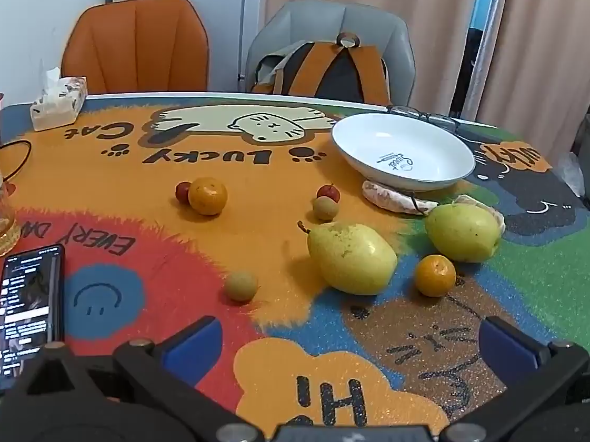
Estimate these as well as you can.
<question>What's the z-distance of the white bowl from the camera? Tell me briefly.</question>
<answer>Maybe 587 mm.</answer>
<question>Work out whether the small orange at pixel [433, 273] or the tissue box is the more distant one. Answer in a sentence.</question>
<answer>My answer is the tissue box.</answer>
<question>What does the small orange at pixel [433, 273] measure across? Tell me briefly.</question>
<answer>Just about 39 mm.</answer>
